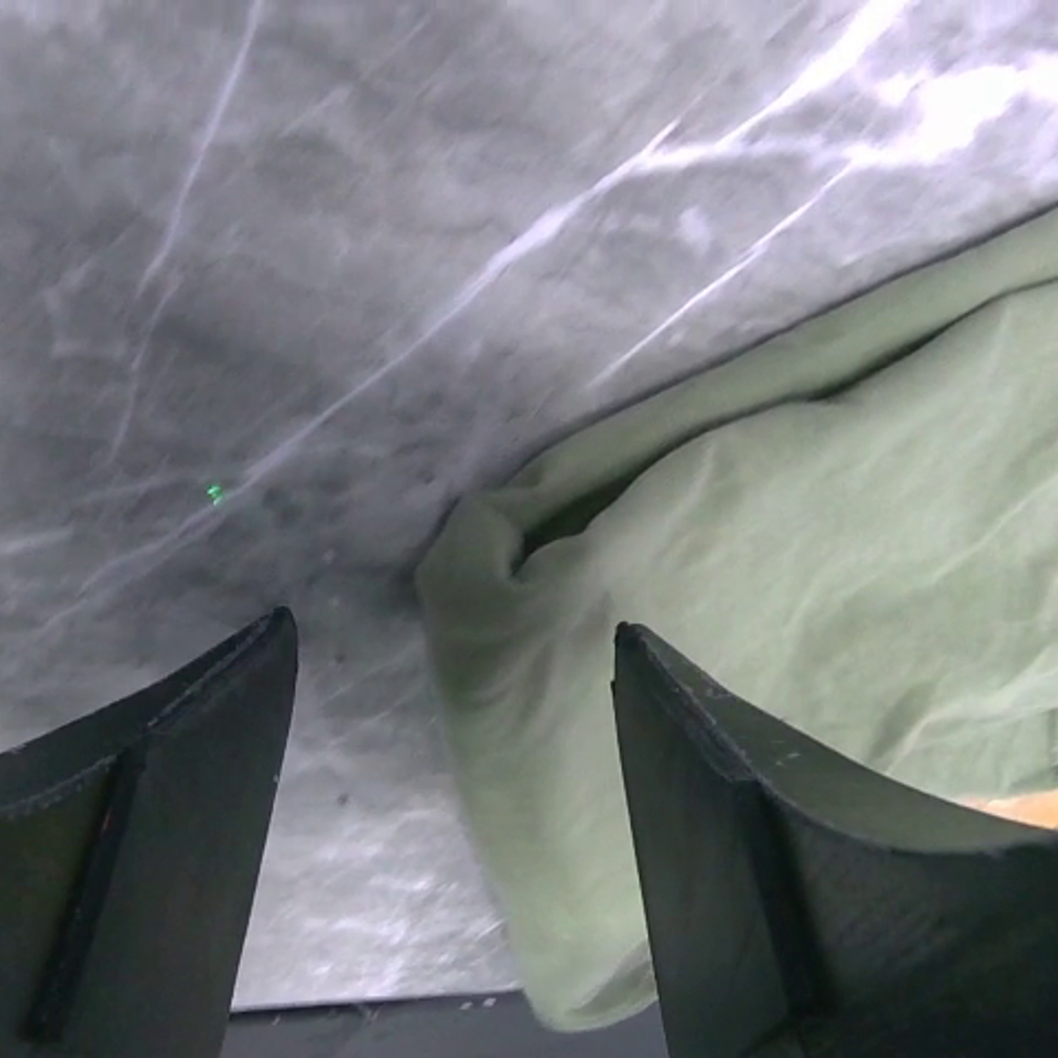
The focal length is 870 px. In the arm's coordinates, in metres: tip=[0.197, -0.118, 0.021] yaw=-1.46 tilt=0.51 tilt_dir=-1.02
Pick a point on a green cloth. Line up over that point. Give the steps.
Green cloth: pixel (909, 523)
Where the gripper would land: (448, 631)
Error right in the picture ≈ 0.110 m
Error up in the picture ≈ -0.009 m, ignoring height (the point only appears above the landing spot because of the viewpoint)
Picture right, in the arm's axes = (cos(yaw), sin(yaw)) = (cos(-1.46), sin(-1.46)) = (0.111, -0.994)
Picture up, in the arm's axes = (-sin(yaw), cos(yaw)) = (0.994, 0.111)
Move = error right × picture right + error up × picture up = 0.110 × (0.111, -0.994) + (-0.009) × (0.994, 0.111) = (0.003, -0.110) m
New position = tip + move = (0.197, -0.118) + (0.003, -0.110) = (0.200, -0.228) m
Distance to move = √(0.003² + (-0.110)²) = 0.110 m
Lined up to begin with (within 0.02 m)? 0.110 ≥ 0.02, so no
